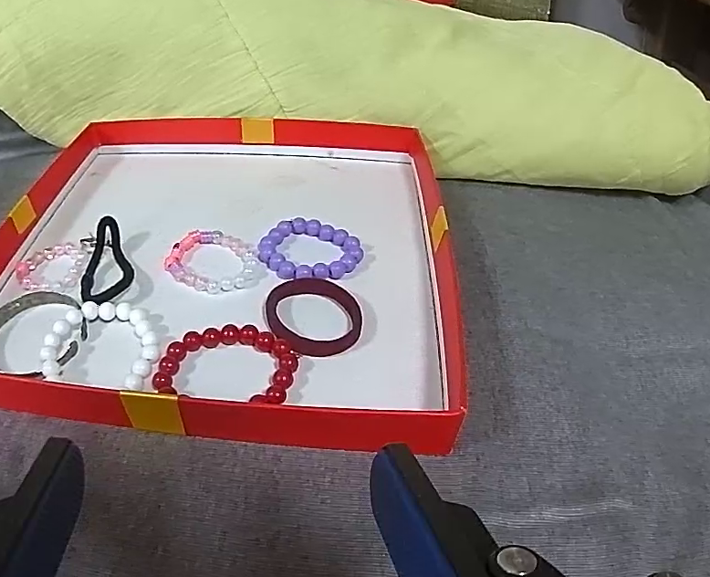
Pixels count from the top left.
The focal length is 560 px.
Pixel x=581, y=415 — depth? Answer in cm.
25.9 centimetres

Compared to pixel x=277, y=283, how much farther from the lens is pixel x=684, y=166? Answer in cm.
11.5 centimetres

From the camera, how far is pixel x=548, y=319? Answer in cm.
31.2 centimetres

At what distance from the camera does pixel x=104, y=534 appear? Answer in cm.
18.7 centimetres

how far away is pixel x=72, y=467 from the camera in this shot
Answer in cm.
9.6 centimetres

